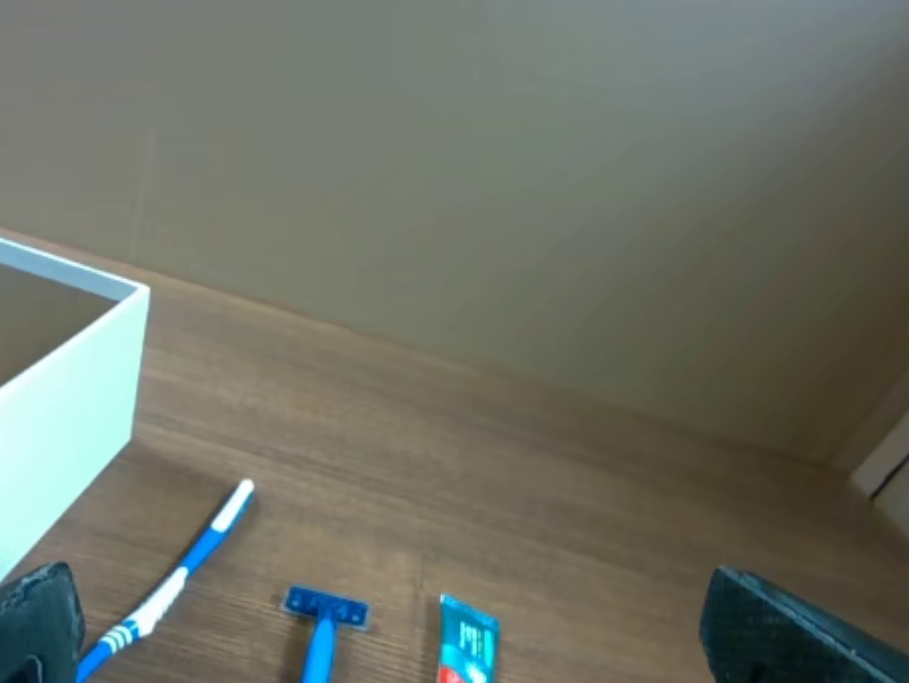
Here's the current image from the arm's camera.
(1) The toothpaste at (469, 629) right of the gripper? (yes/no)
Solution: yes
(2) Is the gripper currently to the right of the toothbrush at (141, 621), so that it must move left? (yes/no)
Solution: yes
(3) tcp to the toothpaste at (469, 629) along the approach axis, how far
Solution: Along the tool axis, the toothpaste at (469, 629) sits beyond the tool tip by 6.6 inches.
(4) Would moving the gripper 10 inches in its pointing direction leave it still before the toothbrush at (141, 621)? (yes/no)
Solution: no
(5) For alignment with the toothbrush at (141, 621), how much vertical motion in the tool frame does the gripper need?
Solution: In the wrist camera image, the vertical offset of the toothbrush at (141, 621) from the gripper's pointing line is 5.7 inches down.
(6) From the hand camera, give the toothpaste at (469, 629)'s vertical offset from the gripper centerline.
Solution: On the wrist cam picture, the toothpaste at (469, 629) is away from where the fingers aim, vertically, by 7.4 inches down.
